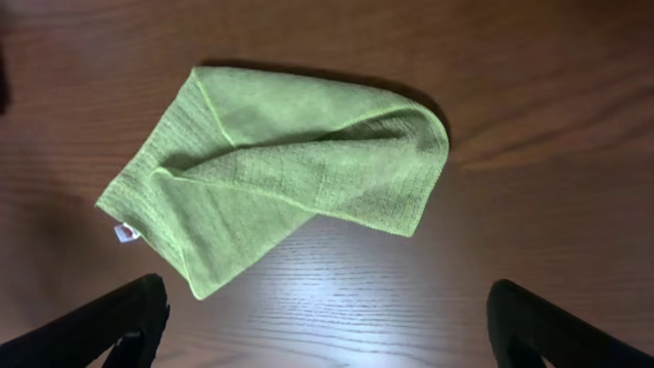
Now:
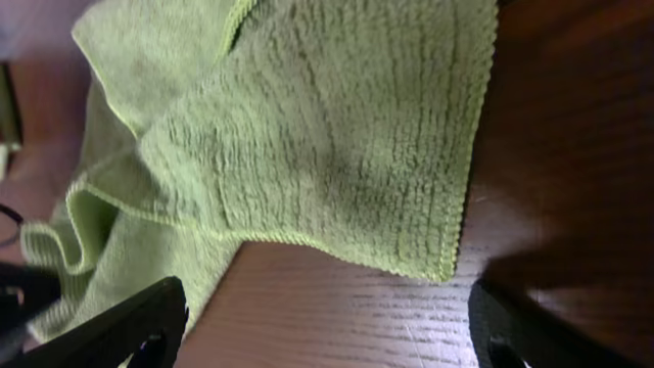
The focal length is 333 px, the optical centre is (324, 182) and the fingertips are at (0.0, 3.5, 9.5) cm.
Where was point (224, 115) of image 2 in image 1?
[336, 160]
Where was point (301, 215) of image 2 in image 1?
[352, 207]
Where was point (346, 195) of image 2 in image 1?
[379, 202]
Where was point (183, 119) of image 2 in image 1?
[311, 154]
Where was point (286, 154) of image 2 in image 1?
[357, 182]
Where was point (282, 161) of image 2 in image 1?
[354, 184]
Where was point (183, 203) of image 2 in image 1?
[284, 189]
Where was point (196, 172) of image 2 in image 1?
[309, 179]
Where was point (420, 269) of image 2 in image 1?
[403, 232]
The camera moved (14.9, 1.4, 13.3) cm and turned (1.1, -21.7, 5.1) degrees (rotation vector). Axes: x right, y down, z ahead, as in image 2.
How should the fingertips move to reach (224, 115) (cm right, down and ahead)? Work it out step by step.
In image 1: (336, 160)
Lens distortion: small
Corrected for the turn = (336, 160) rotated by (-1.1, 21.7, -5.1) degrees = (468, 158)
Disparity in x = 468 − 224 = 244 px
Pixels from centre = 468 − 324 = 144 px
Depth = (focal length × move right − pixels from centre × move ahead) / disparity = (333 × 14.9 − 144 × 13.3) / 244 = (4961.7 − 1915.2) / 244 = 3046.5 / 244 = 12.5 cm
Right of the camera = (x − centre x) × depth / focal length = (224 − 324) × 12.5 / 333 = -3.8 cm
Down from the camera = (y − centre y) × depth / focal length = (115 − 182) × 12.5 / 333 = -2.5 cm
Offset = (right, down, depth) − fingertips = (-3.8, -2.5, 12.5) − (0.0, 3.5, 9.5) = (-3.8, -6.0, 3.0) cm
Between the fingers? no
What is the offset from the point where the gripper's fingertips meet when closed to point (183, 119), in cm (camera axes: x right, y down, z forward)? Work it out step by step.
In image 1: (311, 154)
Lens distortion: small
Corrected for the turn = (311, 154) rotated by (-1.1, 21.7, -5.1) degrees = (439, 155)
Disparity in x = 439 − 183 = 256 px
Pixels from centre = 439 − 324 = 115 px
Depth = (focal length × move right − pixels from centre × move ahead) / disparity = (333 × 14.9 − 115 × 13.3) / 256 = (4961.7 − 1529.5) / 256 = 3432.2 / 256 = 13.4 cm
Right of the camera = (x − centre x) × depth / focal length = (183 − 324) × 13.4 / 333 = -5.7 cm
Down from the camera = (y − centre y) × depth / focal length = (119 − 182) × 13.4 / 333 = -2.5 cm
Offset = (right, down, depth) − fingertips = (-5.7, -2.5, 13.4) − (0.0, 3.5, 9.5) = (-5.7, -6.0, 3.9) cm
Between the fingers? no
